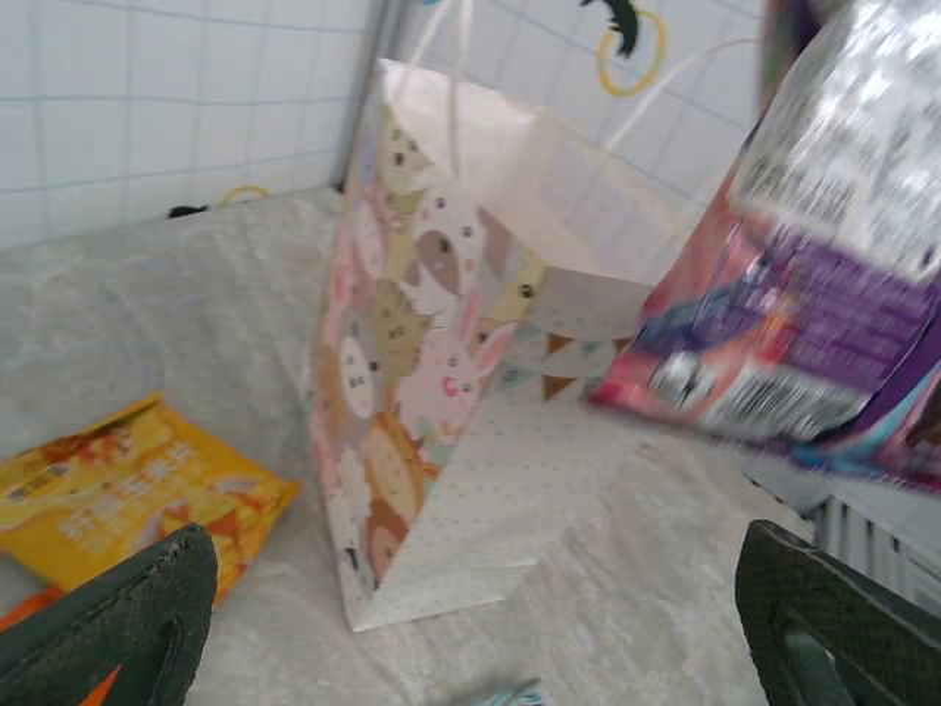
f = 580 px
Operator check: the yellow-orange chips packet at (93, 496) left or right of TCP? Left, I think.
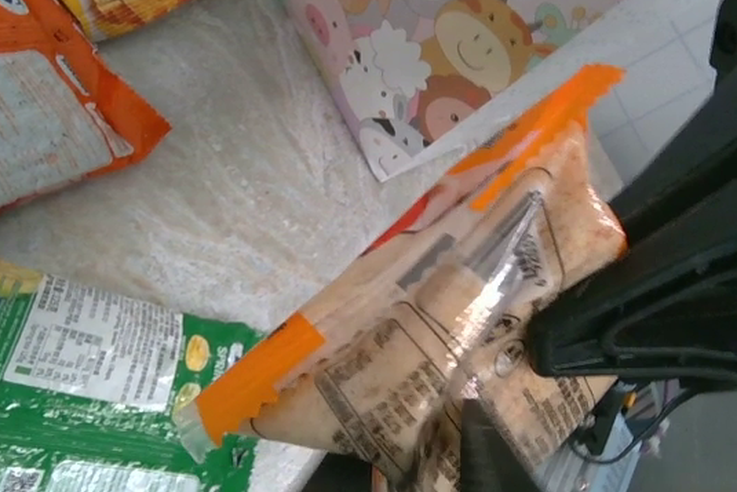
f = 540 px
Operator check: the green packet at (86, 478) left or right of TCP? Left, I think.
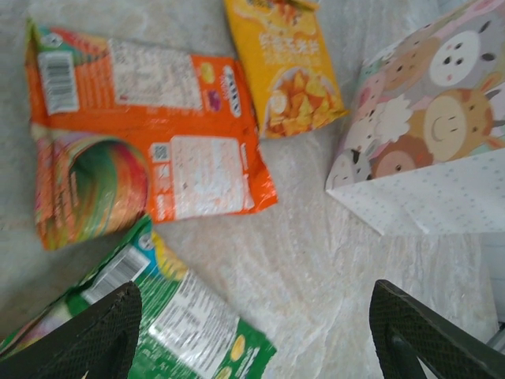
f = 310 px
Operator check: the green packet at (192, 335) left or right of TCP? Left, I think.
